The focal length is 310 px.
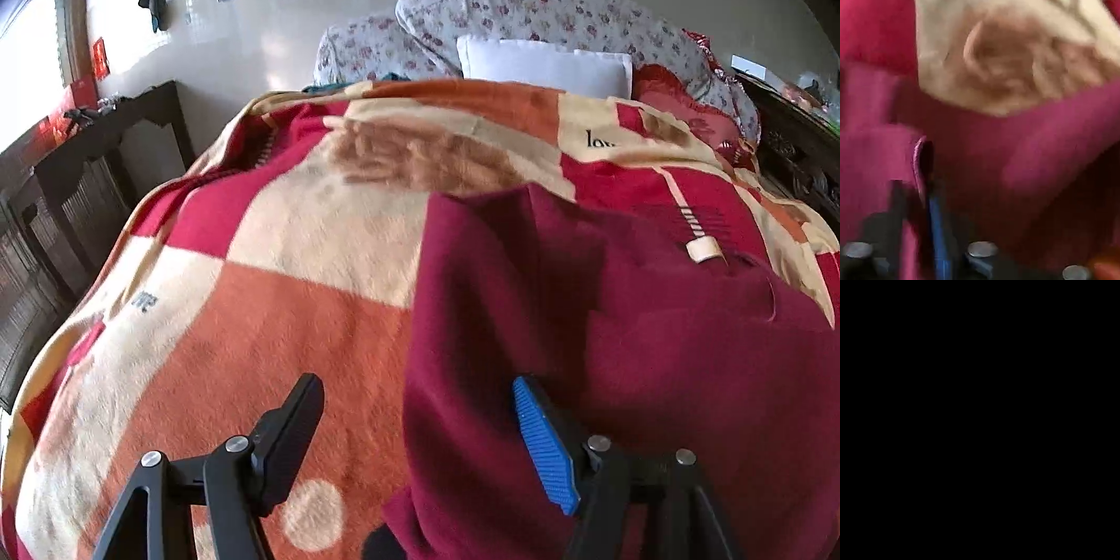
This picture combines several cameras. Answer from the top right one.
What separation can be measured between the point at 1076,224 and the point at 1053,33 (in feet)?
0.699

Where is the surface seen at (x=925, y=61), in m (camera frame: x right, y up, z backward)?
(-0.045, 0.066, -0.251)

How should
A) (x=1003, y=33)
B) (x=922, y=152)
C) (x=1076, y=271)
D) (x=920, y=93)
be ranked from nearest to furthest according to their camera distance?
(x=1076, y=271)
(x=922, y=152)
(x=920, y=93)
(x=1003, y=33)

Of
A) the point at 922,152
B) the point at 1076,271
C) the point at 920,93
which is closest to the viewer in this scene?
the point at 1076,271

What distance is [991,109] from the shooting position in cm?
23.5

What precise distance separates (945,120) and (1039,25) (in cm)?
17.6

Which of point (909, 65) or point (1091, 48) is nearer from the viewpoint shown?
point (909, 65)

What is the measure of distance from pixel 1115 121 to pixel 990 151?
6.8cm

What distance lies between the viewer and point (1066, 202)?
6.12 inches

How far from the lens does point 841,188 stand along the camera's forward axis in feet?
0.441

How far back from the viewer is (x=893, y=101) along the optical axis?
184 mm

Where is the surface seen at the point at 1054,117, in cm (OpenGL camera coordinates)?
(4.0, 1.1, -16.1)

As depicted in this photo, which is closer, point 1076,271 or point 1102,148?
point 1076,271

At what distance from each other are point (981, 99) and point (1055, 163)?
0.357 feet

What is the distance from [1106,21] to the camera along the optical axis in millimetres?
301

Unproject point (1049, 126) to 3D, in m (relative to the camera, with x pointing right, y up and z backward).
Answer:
(0.036, 0.006, -0.156)

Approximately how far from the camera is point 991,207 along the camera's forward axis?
141 mm

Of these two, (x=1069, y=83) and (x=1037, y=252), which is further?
(x=1069, y=83)

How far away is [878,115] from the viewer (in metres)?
0.176

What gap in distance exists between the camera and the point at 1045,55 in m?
0.281

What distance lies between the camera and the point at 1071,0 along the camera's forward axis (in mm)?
321

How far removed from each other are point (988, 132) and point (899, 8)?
6.63 inches

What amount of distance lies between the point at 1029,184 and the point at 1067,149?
0.025 m
